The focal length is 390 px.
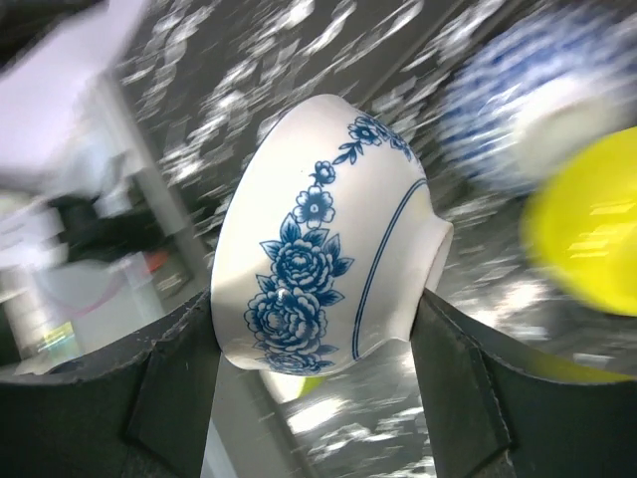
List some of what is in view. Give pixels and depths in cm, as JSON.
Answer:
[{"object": "yellow bowl", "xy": [587, 229], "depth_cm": 21.2}, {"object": "blue-patterned bowl", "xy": [518, 100], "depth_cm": 22.6}]

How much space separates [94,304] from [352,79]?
0.597m

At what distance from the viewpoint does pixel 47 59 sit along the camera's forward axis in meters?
0.606

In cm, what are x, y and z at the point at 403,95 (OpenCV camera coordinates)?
(7.9, -14.3, 37.6)

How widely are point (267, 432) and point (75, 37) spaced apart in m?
0.734

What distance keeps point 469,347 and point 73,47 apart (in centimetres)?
74.3

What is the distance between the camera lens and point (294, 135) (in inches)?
4.58

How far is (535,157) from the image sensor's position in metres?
0.235

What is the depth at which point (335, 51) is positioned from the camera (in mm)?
412

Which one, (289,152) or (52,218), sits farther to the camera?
(52,218)

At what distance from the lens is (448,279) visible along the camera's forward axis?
0.362 metres

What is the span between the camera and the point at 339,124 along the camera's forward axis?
12.1 centimetres

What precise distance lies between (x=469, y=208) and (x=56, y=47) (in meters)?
0.652

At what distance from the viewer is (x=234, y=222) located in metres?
0.113

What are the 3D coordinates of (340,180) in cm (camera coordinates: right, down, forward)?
(0.5, -1.8, 11.3)

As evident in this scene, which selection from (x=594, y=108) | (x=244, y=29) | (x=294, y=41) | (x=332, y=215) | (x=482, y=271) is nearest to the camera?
(x=332, y=215)

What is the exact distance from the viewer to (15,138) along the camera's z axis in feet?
2.264

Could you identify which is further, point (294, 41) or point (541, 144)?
point (294, 41)
